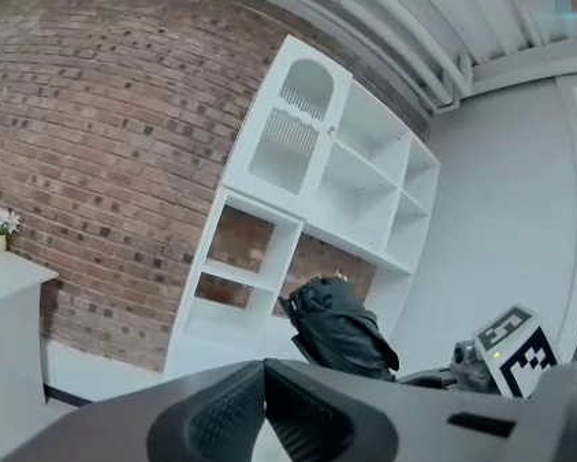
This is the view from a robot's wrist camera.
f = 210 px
Please estimate how far point (301,245) lies from the red brick wall at (78,133). (in cm) Format: JSON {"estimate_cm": 114.1}
Checking: how far is the red brick wall at (78,133) from my camera right now, in cm? Format: JSON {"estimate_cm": 55.7}
Depth reading at point (337,196), in cm? Format: JSON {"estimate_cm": 100.4}
What's the depth to point (301,245), in cm? Format: JSON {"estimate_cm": 102.5}
In this picture, how far from the camera is the umbrella at (339,325), in cm? Format: JSON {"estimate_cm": 16.8}
Estimate the distance from the camera to point (371,88). (in cm) Format: JSON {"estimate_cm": 117.9}
Give me the range from the camera to point (152,353). (in cm) Format: JSON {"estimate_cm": 72.0}
